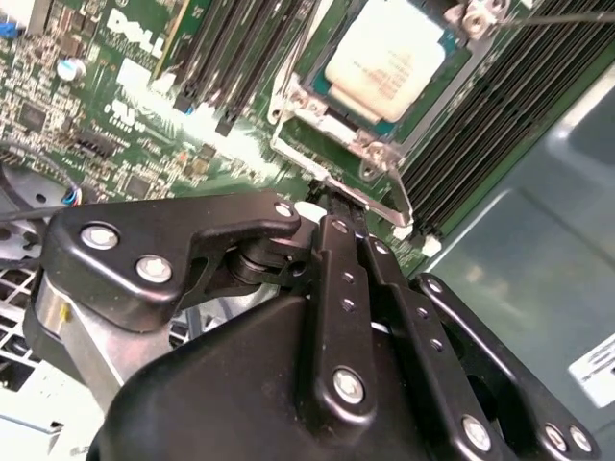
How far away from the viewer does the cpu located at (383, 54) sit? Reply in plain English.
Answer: Seen from the camera, the cpu located at (383, 54) lies at a depth of 17 centimetres.
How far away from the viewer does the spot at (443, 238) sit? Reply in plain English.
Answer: Seen from the camera, the spot at (443, 238) lies at a depth of 22 centimetres.
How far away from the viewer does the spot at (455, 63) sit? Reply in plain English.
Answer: Seen from the camera, the spot at (455, 63) lies at a depth of 18 centimetres.
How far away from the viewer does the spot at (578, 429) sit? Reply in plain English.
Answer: Seen from the camera, the spot at (578, 429) lies at a depth of 9 centimetres.
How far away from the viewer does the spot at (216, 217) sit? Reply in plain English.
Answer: Seen from the camera, the spot at (216, 217) lies at a depth of 10 centimetres.
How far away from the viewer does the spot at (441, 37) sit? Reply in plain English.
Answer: Seen from the camera, the spot at (441, 37) lies at a depth of 17 centimetres.
